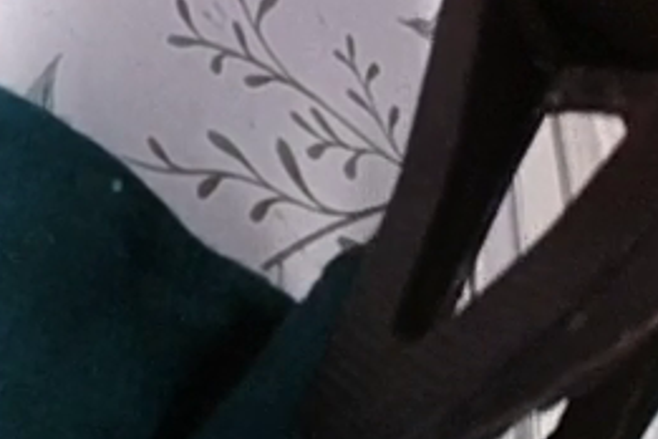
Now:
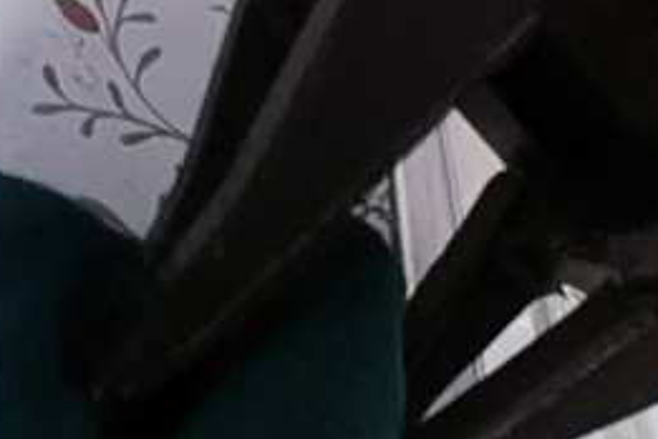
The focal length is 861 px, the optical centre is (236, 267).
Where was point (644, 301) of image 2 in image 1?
moved
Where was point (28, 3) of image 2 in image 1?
out of view
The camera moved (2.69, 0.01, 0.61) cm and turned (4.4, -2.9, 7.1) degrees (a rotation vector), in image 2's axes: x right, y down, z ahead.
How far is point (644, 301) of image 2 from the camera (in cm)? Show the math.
Match in image 1: it moved, so can't triangulate
Estimated depth ≈ 10.1 cm
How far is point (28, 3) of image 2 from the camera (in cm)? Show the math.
Match in image 1: out of view, so can't triangulate
Estimated depth ≈ 16.0 cm
